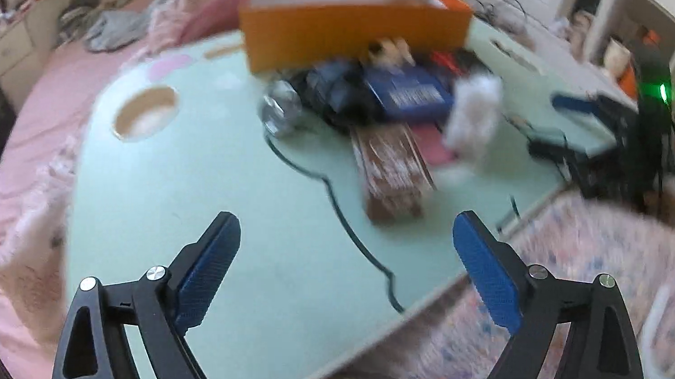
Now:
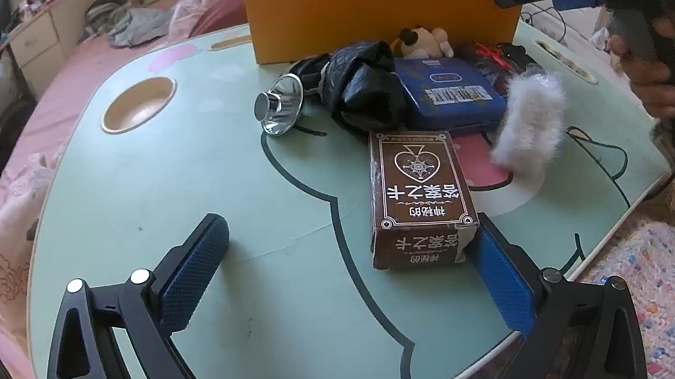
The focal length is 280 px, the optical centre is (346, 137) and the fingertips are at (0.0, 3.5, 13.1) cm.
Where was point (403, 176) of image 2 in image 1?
[381, 161]
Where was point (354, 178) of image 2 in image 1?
[341, 162]
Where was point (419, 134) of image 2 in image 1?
[388, 130]
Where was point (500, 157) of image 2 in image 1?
[449, 144]
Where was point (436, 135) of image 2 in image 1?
[400, 130]
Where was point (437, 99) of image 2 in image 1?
[399, 102]
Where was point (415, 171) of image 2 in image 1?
[389, 156]
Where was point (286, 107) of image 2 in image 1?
[285, 113]
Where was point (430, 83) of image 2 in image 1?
[394, 89]
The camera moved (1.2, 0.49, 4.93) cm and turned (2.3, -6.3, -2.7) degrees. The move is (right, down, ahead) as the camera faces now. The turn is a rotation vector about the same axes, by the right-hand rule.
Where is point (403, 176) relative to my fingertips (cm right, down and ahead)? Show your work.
In image 1: (381, 161)
Lens distortion: small
Corrected for the turn = (381, 161) rotated by (-2.3, 6.3, 2.7) degrees = (412, 175)
Shift in x = 412 − 403 = 9 px, too small to triangulate
Depth by eye ≈ 10.9 cm
Right of the camera = (x − centre x) × depth / focal length = (403 − 346) × 10.9 / 280 = 2.2 cm
Down from the camera = (y − centre y) × depth / focal length = (176 − 137) × 10.9 / 280 = 1.5 cm
Offset = (right, down, depth) − fingertips = (2.2, 1.5, 10.9) − (0.0, 3.5, 13.1) = (2.2, -2.0, -2.2) cm
Between the fingers? no
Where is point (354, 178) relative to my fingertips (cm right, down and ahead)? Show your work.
In image 1: (341, 162)
Lens distortion: small
Corrected for the turn = (341, 162) rotated by (-2.3, 6.3, 2.7) degrees = (370, 174)
Shift in x = 370 − 354 = 16 px
Pixels from centre = 370 − 346 = 24 px
Depth = (focal length × move right − pixels from centre × move ahead) / shift = (280 × 1.2 − 24 × 4.93) / 16 = (336 − 118.32) / 16 = 217.68 / 16 = 13.6 cm
Right of the camera = (x − centre x) × depth / focal length = (354 − 346) × 13.6 / 280 = 0.4 cm
Down from the camera = (y − centre y) × depth / focal length = (178 − 137) × 13.6 / 280 = 2.0 cm
Offset = (right, down, depth) − fingertips = (0.4, 2.0, 13.6) − (0.0, 3.5, 13.1) = (0.4, -1.5, 0.5) cm
Between the fingers? maybe
